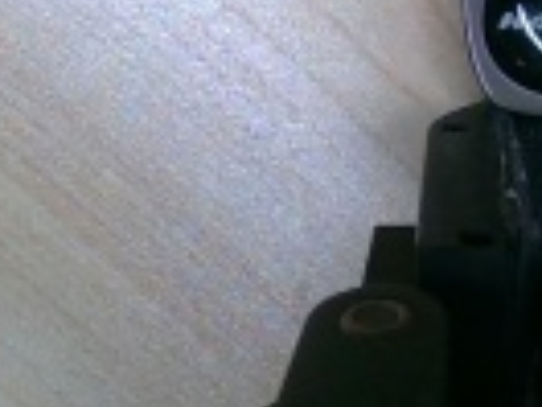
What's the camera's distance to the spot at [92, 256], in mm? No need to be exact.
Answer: 121 mm
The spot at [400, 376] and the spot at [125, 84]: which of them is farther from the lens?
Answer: the spot at [125, 84]
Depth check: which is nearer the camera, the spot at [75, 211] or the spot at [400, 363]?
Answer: the spot at [400, 363]
